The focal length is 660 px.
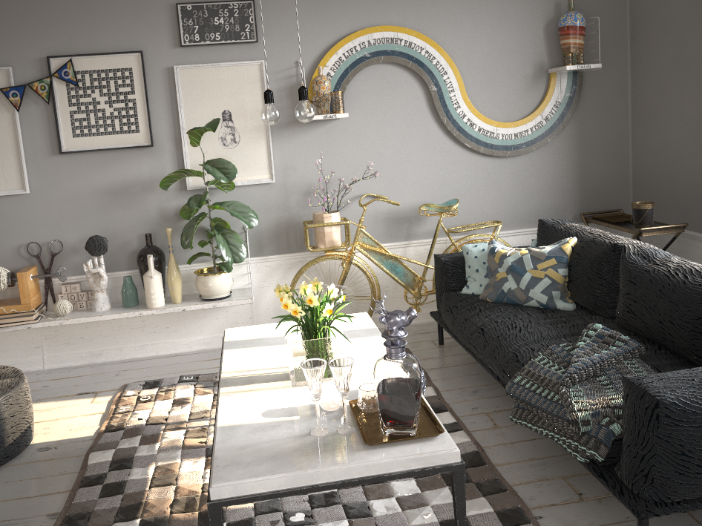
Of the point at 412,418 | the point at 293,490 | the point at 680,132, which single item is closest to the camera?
the point at 293,490

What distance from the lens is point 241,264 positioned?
14.6 feet

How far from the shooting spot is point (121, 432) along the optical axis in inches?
131

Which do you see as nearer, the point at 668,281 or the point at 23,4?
the point at 668,281

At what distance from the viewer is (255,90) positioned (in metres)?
4.22

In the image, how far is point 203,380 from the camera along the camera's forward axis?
3917 mm

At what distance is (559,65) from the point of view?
179 inches

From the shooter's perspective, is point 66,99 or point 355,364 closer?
point 355,364

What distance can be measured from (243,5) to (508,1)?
181cm

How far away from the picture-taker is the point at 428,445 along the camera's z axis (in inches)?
77.5

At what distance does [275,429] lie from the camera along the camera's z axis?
2.14 metres

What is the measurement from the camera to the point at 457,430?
309 centimetres

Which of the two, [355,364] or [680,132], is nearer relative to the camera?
[355,364]

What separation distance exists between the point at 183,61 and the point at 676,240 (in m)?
3.44

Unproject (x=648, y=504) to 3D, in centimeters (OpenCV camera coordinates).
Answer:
(93, 75, 212)

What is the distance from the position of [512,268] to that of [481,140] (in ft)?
4.27

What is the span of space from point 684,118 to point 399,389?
319cm

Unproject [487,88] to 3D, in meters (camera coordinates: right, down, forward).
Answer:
(0.95, -1.21, 4.49)

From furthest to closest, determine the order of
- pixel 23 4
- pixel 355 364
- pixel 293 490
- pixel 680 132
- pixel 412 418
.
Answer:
pixel 680 132 > pixel 23 4 > pixel 355 364 > pixel 412 418 > pixel 293 490

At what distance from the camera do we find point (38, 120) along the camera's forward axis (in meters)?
4.07

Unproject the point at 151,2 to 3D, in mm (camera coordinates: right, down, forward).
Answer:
(-1266, -1646, 4027)

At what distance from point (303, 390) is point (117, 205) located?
7.92ft

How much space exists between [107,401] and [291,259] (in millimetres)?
1459
